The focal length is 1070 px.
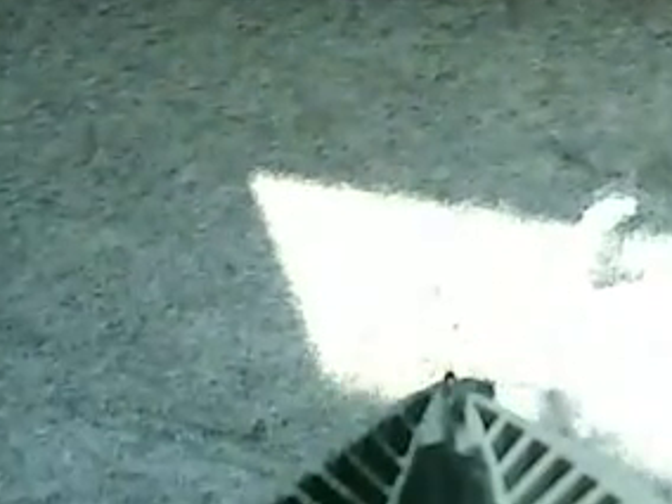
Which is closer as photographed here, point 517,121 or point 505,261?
point 505,261

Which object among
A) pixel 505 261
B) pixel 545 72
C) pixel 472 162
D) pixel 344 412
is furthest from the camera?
pixel 545 72

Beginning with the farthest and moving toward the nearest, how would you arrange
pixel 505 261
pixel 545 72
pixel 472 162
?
1. pixel 545 72
2. pixel 472 162
3. pixel 505 261

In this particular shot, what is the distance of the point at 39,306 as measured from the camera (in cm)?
28.8

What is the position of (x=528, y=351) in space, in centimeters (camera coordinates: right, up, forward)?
(4.6, -2.4, 25.1)

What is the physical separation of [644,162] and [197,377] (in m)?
0.13

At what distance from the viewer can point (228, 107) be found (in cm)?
33.3

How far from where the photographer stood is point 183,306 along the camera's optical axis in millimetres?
280

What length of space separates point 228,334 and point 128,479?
0.04 meters

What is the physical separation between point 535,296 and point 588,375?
0.03 metres

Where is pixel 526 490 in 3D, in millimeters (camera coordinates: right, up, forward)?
(19, -24, 108)

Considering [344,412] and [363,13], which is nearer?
[344,412]

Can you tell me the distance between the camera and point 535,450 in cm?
11.5

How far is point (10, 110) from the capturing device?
0.35 metres

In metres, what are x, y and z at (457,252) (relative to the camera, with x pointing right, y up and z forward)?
(0.031, 0.000, 0.277)

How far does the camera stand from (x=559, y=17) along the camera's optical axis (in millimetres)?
340

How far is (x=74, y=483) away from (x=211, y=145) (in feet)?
0.37

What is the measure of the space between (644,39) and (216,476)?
0.19 m

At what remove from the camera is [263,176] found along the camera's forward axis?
309mm

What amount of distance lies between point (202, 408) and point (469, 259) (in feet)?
0.25

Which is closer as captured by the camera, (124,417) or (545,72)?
(124,417)

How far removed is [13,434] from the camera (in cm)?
26.1

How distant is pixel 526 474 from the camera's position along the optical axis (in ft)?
0.37
